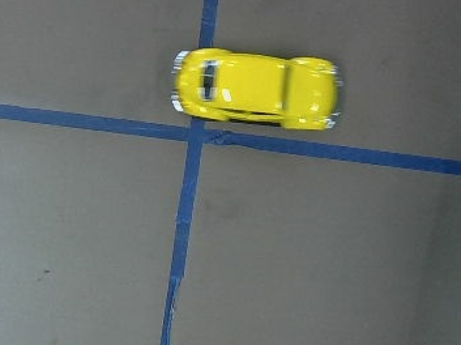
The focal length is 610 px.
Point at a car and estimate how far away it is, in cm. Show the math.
Location: (223, 85)
Endpoints: (175, 81), (339, 96)
Apparent size = √((339 - 175)² + (96 - 81)²) = 165 px
Actual size ≈ 11.3 cm
Depth = focal length × actual size / apparent size = 610 × 11.3 / 165 = 41.8 cm
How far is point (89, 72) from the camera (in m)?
0.425
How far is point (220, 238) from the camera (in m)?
0.438
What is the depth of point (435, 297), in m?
0.442
